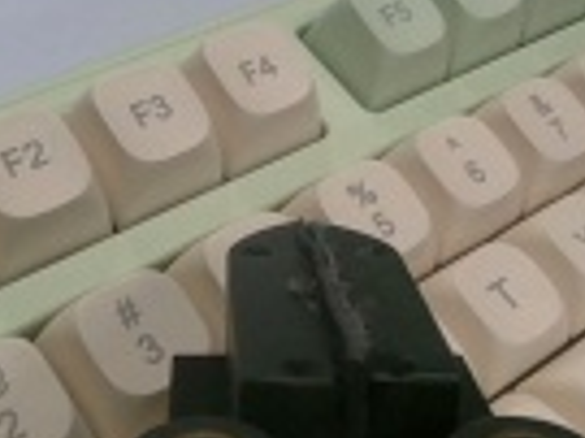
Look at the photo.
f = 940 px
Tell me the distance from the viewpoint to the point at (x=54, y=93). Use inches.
5.0 in.
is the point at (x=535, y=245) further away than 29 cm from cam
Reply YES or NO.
NO.
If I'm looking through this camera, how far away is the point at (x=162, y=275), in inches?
4.5 in.
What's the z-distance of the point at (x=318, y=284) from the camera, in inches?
3.6 in.
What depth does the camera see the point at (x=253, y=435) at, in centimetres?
7.3 cm.
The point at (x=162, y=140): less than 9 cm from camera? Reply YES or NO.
NO.
